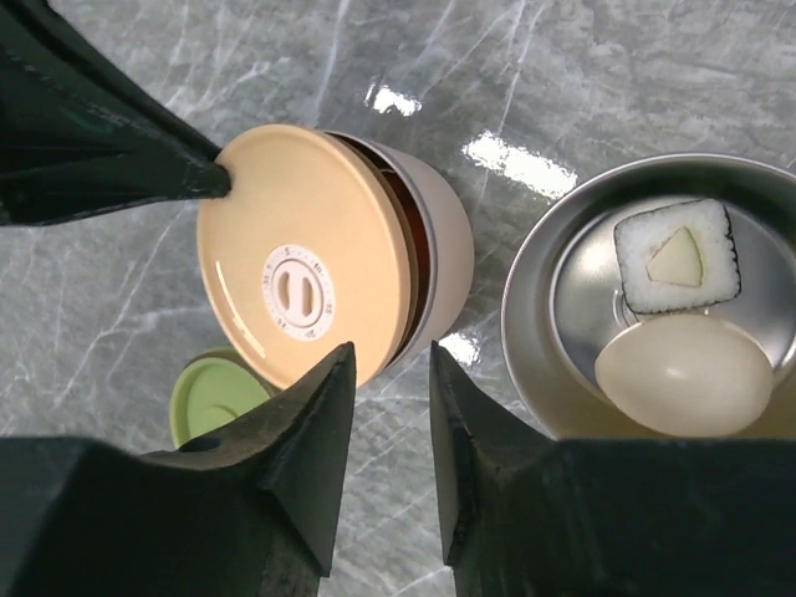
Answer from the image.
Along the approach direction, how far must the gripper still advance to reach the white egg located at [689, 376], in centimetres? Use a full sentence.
The along-axis distance from the fingertips to the white egg located at [689, 376] works out to 1.1 centimetres.
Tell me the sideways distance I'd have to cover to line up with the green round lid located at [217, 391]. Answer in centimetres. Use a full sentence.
For the fingers to line up with the green round lid located at [217, 391], the hand should shift 12.5 centimetres left.
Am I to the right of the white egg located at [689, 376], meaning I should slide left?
Nope.
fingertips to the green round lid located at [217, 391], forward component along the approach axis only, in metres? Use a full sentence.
To be level with the green round lid located at [217, 391], the gripper must still advance 0.080 metres.
